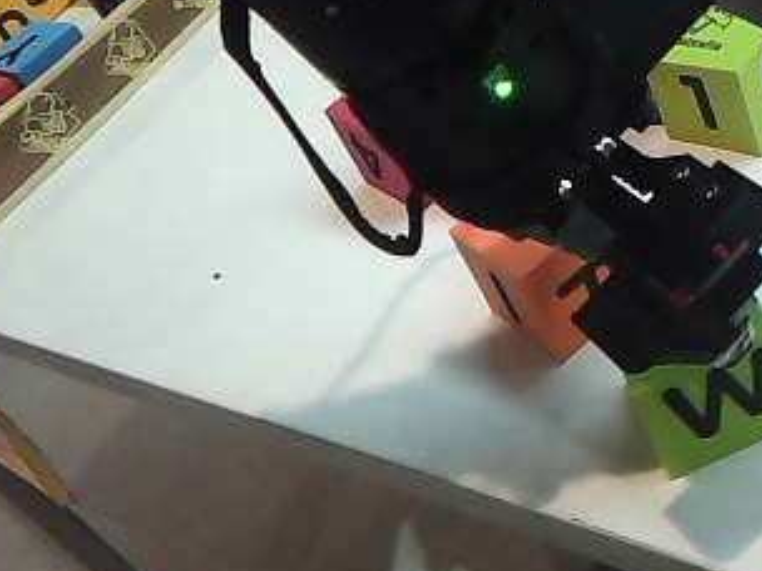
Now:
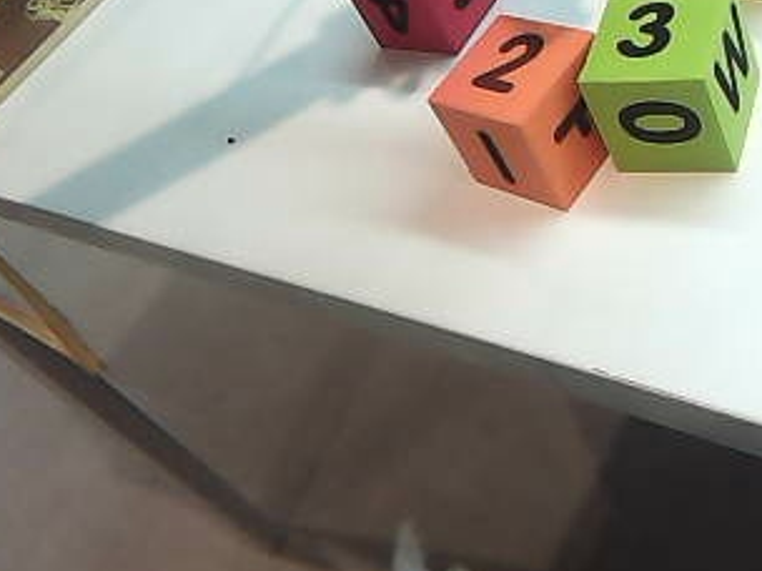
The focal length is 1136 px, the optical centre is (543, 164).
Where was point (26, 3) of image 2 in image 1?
[20, 135]
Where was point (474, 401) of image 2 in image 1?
[446, 534]
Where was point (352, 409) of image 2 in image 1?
[320, 540]
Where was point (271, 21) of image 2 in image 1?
[262, 158]
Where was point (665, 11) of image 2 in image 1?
hidden
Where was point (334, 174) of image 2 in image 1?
[320, 313]
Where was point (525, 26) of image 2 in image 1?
hidden
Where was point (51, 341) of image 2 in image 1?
[22, 472]
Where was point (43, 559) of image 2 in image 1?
out of view
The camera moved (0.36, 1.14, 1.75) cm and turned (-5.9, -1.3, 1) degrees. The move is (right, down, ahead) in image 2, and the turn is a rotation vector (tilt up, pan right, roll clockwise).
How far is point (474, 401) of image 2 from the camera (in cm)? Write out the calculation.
In image 1: (446, 534)
Lens distortion: small
Without the rotation = (446, 534) rotated by (5.9, 1.3, -1) degrees = (480, 409)
Shift in y = 409 - 401 = 8 px, too small to triangulate
Depth ~ 134.4 cm
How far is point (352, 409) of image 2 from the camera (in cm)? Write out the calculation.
In image 1: (320, 540)
Lens distortion: small
Without the rotation = (320, 540) rotated by (5.9, 1.3, -1) degrees = (358, 416)
Shift in y = 416 - 409 = 7 px, too small to triangulate
Depth ~ 140.3 cm
